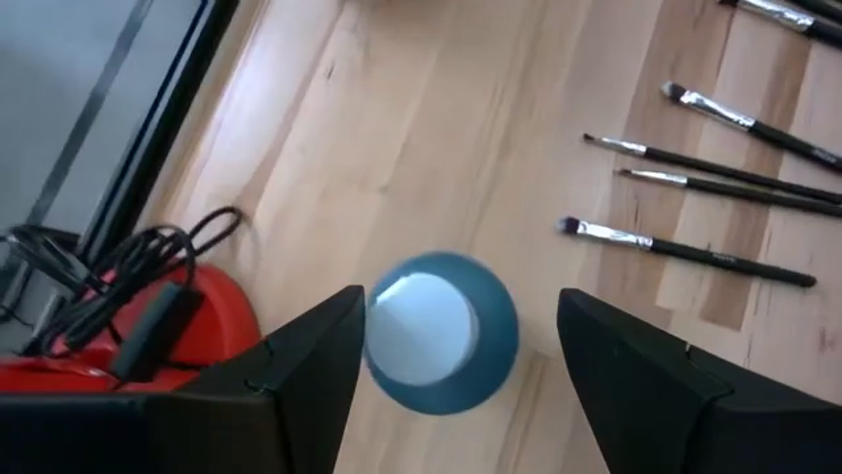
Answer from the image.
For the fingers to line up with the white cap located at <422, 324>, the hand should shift 1cm left.
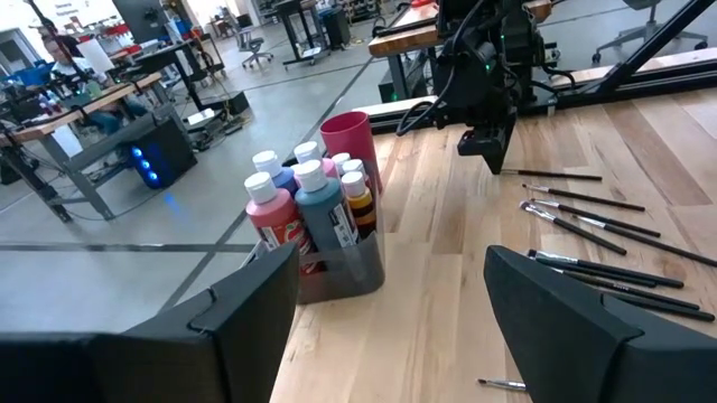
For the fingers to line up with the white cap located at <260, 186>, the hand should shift 11cm left.
